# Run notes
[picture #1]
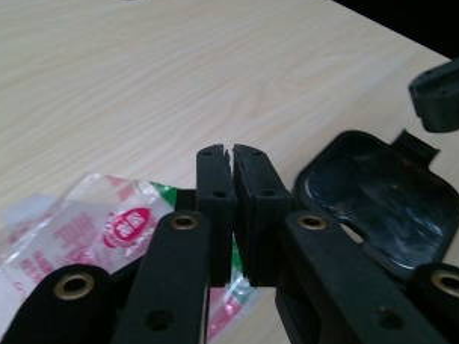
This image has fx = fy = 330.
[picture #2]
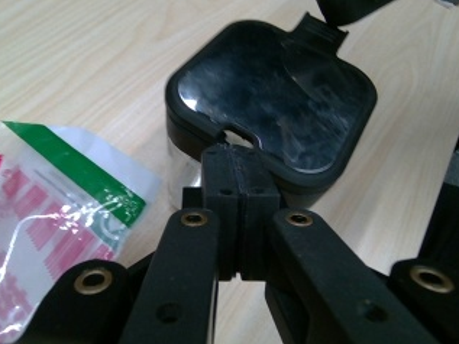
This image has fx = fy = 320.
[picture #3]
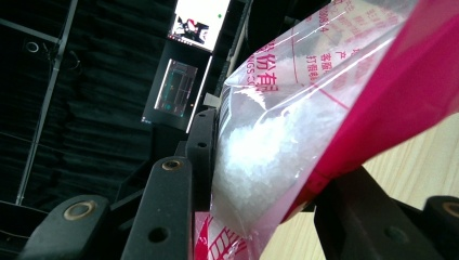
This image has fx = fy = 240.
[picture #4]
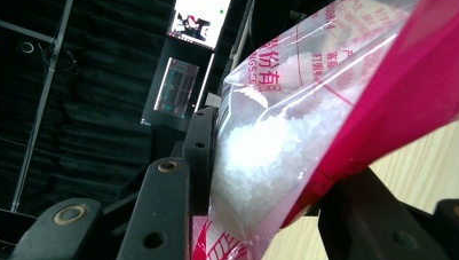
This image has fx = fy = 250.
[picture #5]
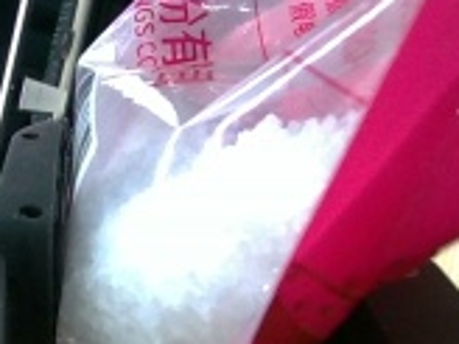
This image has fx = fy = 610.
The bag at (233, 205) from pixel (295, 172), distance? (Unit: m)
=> 0.007
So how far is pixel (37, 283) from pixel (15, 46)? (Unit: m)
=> 1.679
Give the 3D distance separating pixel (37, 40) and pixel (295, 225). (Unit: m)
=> 1.735
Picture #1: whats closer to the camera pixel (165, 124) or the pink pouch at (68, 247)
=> pink pouch at (68, 247)
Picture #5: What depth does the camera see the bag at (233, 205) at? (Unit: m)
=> 0.066
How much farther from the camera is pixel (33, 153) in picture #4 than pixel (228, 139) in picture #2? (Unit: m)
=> 1.954
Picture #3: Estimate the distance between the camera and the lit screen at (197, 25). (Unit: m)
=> 1.670
